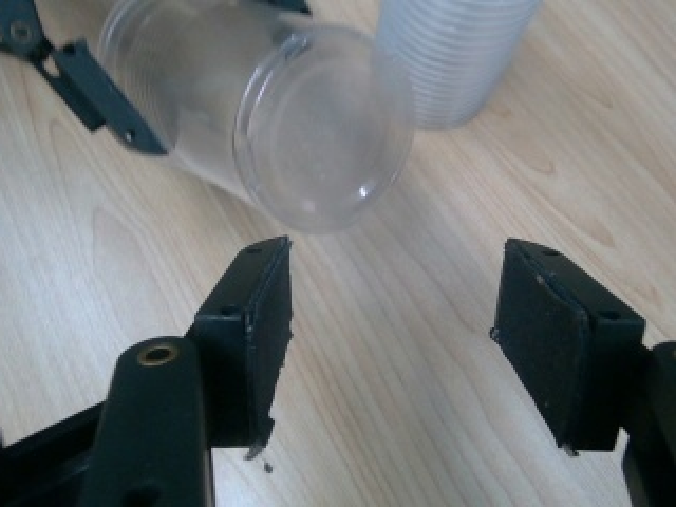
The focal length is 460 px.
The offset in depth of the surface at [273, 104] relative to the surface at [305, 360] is -10.8 cm.
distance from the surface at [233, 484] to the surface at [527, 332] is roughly 15.5 cm
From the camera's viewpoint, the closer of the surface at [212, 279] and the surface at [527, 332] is the surface at [527, 332].
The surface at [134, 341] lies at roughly 21.1 cm from the camera.
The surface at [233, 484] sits 19.3 cm from the camera.
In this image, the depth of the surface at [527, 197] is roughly 24.8 cm.
